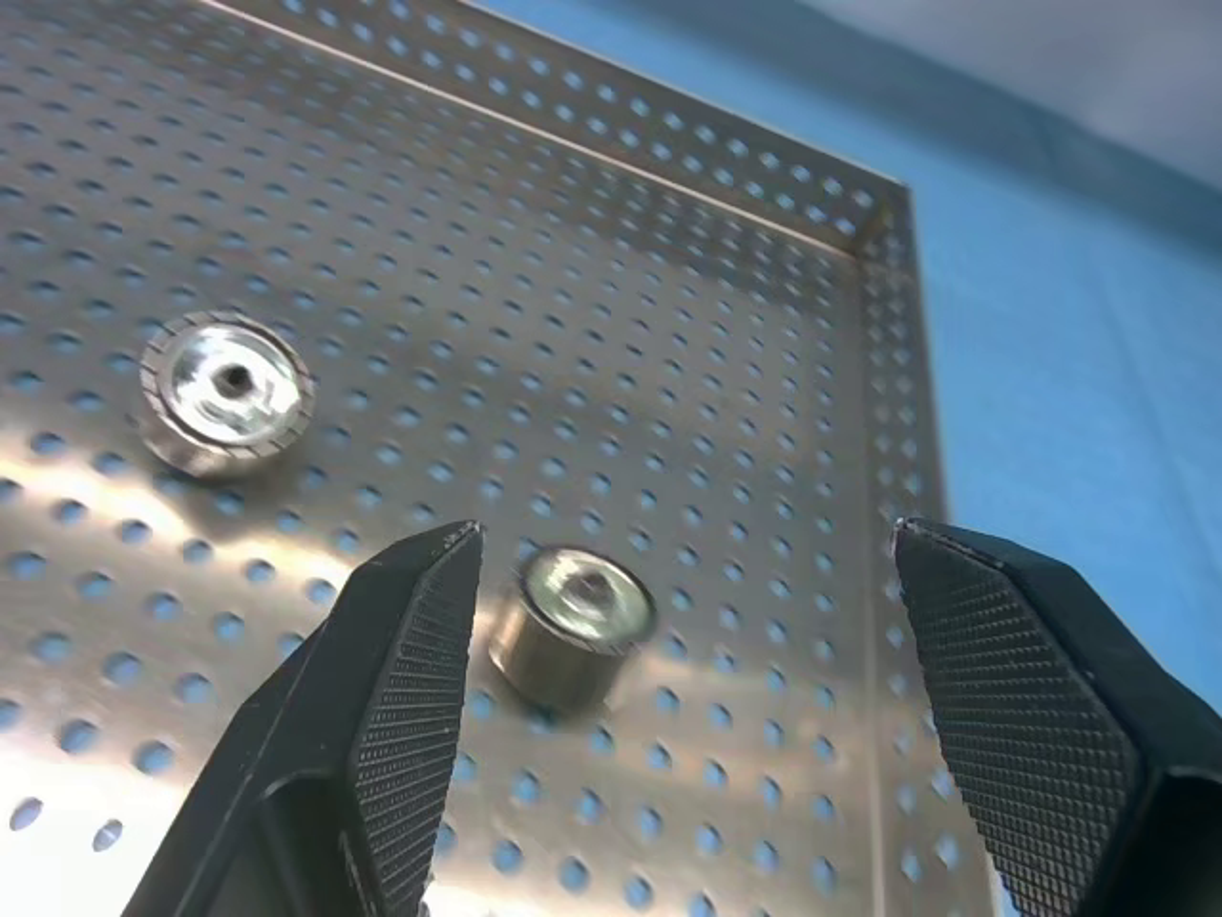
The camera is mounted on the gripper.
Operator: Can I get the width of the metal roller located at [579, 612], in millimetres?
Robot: 33 millimetres
